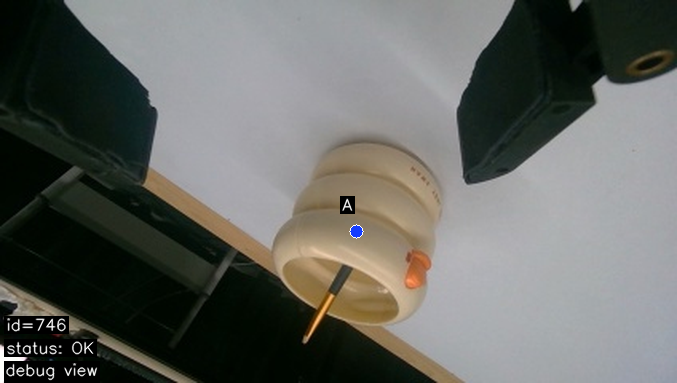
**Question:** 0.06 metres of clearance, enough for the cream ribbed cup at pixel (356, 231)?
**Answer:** no

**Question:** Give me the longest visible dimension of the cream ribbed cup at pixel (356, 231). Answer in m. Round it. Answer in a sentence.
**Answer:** Physically, the cream ribbed cup at pixel (356, 231) is about 0.13 metres in length.

